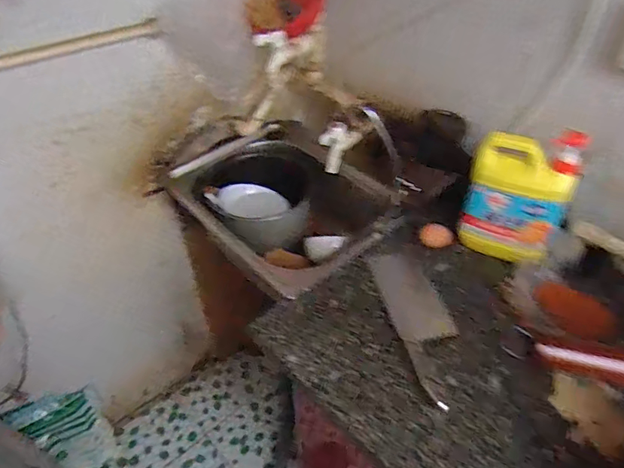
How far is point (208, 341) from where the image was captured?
57.97 inches

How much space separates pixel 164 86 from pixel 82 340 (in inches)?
26.69

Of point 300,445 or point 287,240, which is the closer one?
point 287,240

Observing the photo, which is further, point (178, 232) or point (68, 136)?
point (178, 232)

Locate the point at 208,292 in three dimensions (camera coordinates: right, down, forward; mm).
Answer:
(-298, 167, 1374)

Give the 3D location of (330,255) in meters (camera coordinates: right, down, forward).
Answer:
(0.038, 0.044, 0.992)

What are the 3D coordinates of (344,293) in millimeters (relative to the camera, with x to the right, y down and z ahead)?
(54, 99, 807)

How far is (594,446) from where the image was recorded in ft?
2.048

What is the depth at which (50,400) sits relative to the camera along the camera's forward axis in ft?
3.940

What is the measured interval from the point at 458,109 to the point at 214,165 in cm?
54.3

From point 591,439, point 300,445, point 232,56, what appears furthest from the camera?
point 300,445

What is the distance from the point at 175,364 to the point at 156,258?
1.321ft

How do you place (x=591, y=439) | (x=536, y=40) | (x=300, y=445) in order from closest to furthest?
(x=591, y=439), (x=536, y=40), (x=300, y=445)

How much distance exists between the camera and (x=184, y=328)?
1.404 m

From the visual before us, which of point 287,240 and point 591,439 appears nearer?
point 591,439

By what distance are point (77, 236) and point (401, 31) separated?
0.769 meters

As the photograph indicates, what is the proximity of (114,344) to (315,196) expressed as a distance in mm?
691

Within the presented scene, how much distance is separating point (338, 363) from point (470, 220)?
33.5cm

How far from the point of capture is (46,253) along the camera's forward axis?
3.219ft

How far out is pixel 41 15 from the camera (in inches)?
28.74

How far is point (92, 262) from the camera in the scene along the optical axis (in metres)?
1.088

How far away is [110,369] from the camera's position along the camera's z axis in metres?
1.305

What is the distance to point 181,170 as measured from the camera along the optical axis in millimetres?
1069
